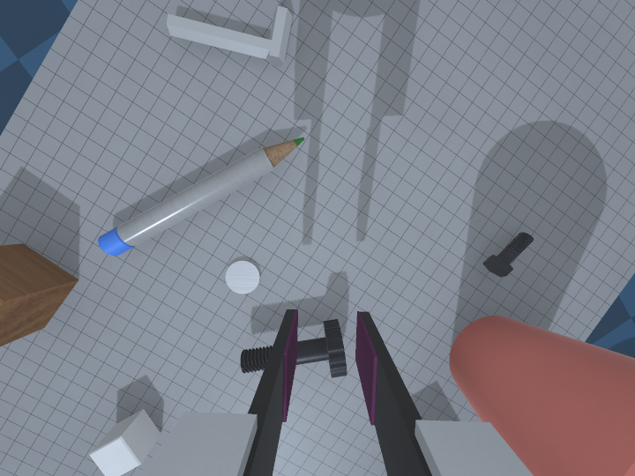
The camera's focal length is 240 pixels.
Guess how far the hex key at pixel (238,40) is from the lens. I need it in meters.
0.123 meters
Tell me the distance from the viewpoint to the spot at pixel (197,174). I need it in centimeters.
13.6 centimeters
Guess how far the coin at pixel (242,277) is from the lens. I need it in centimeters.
14.0 centimeters
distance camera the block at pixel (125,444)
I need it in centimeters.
12.7 centimeters
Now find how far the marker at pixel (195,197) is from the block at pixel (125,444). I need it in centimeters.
13.5 centimeters
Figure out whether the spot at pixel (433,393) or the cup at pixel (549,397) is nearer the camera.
The cup at pixel (549,397)
